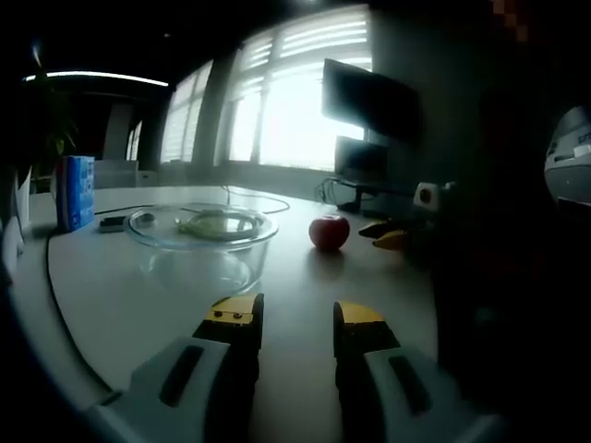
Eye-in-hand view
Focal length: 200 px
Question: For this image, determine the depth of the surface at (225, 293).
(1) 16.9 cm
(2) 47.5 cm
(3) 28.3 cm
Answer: 1

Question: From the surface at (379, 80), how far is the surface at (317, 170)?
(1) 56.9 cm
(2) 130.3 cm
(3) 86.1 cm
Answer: 3

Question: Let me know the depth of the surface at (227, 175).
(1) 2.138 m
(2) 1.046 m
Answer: 1

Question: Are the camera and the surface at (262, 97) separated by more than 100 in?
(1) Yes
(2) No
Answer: 2

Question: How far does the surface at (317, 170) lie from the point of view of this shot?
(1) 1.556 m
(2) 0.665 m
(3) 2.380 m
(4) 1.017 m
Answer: 1

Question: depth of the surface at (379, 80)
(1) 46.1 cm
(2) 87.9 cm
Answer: 2

